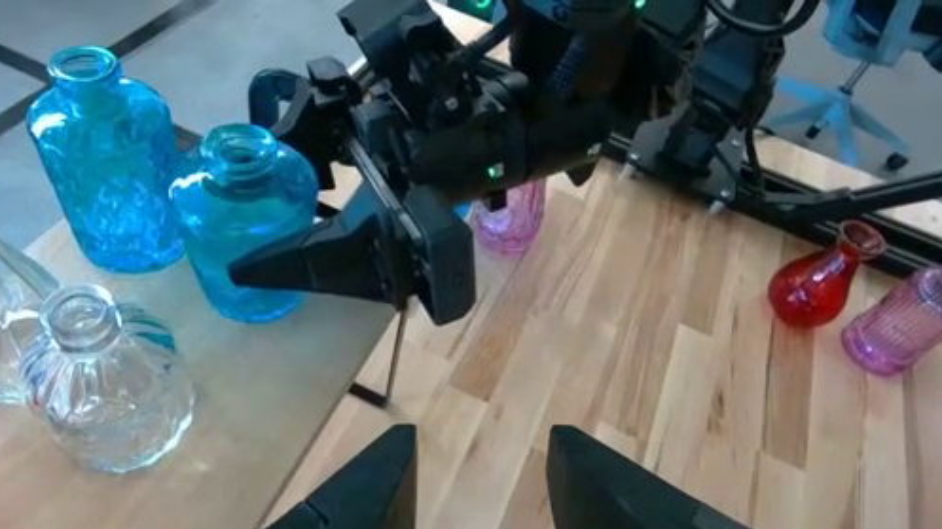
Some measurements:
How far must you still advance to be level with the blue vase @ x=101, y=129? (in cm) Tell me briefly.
Close to 20.1 cm.

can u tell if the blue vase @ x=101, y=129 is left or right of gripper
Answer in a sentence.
For the blue vase @ x=101, y=129, it's left.

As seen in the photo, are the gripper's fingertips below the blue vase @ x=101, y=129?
Yes.

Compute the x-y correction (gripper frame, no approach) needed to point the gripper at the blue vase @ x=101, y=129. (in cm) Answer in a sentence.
Move 16.5 cm left and 5.3 cm up.

